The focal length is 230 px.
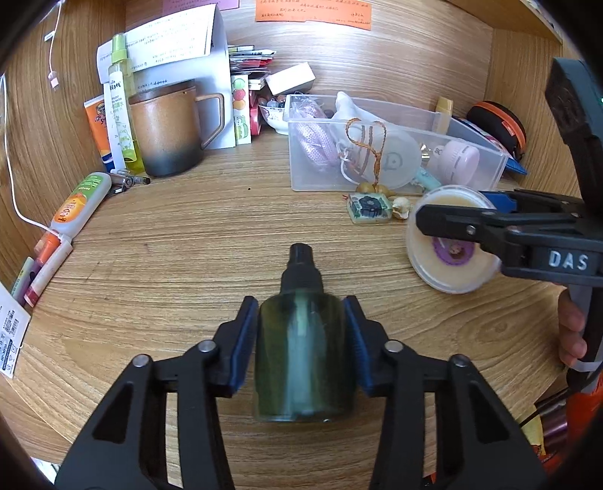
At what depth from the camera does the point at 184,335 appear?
0.114 m

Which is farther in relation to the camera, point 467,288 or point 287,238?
point 287,238

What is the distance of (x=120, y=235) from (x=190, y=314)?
4.97 inches

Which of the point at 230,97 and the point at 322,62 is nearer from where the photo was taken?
the point at 230,97

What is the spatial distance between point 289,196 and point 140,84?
28.7 centimetres

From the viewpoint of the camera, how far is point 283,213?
0.197m

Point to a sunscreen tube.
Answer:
(98, 127)

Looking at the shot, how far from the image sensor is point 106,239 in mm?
167

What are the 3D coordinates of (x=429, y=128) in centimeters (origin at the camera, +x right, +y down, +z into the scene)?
(21.2, -19.1, 30.7)

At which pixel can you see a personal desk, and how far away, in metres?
(225, 234), 0.176 metres

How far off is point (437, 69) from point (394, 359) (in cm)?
54.5

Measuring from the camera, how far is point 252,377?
0.330 ft

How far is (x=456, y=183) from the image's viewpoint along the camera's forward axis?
0.213m

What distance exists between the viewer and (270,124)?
1.088 ft

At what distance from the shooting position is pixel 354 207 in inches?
7.46

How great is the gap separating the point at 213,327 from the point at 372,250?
122 mm

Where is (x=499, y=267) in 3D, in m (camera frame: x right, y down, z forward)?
(0.118, 0.014, 0.100)

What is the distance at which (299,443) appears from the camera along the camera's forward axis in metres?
0.077

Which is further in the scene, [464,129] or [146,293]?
[464,129]
